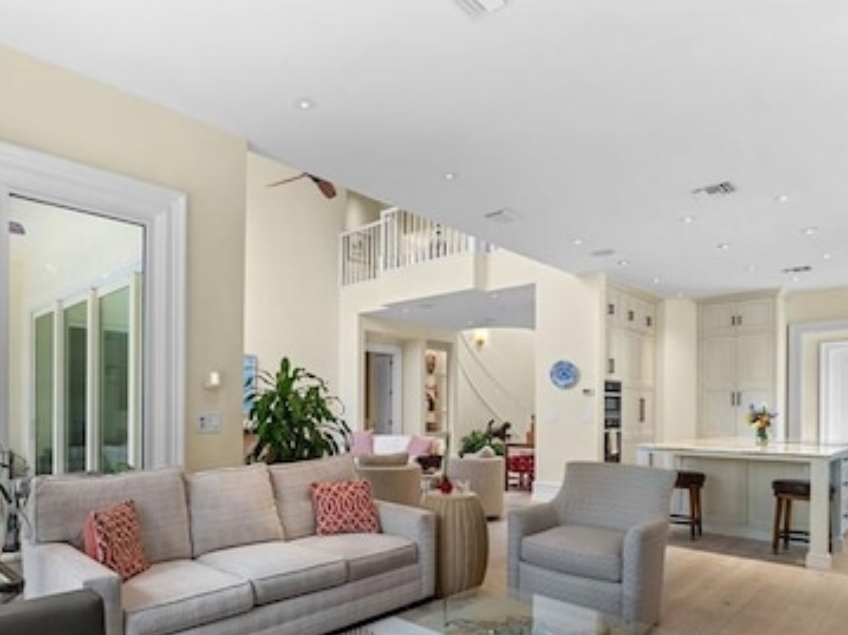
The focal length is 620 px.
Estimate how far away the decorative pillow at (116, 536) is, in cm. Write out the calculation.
Endpoints: (107, 506), (124, 582)
True span: about 34.1 cm
Span in pixels = sqrt((124 - 107)^2 + (582 - 506)^2) = 78 px
Distance = focal length * true span / span in pixels = 620 * 34.1 / 78 = 271.1 cm
